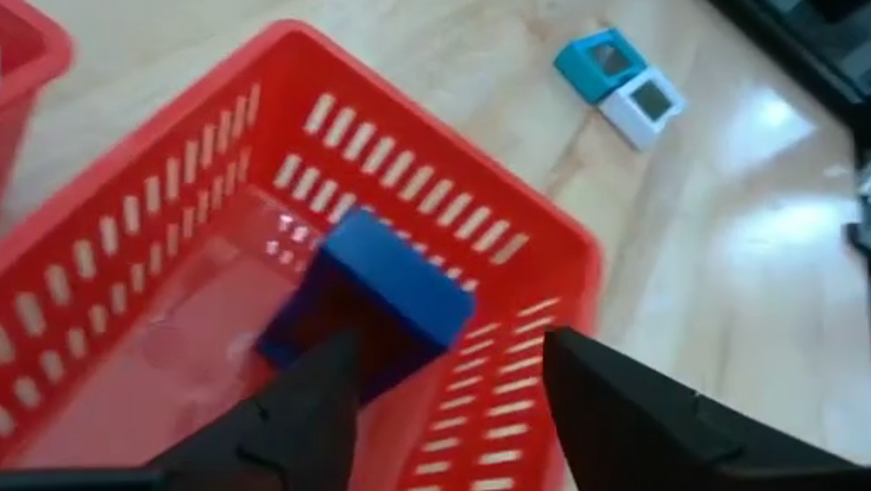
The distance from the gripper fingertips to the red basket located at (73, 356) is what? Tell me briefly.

0.09 m from the fingertips.

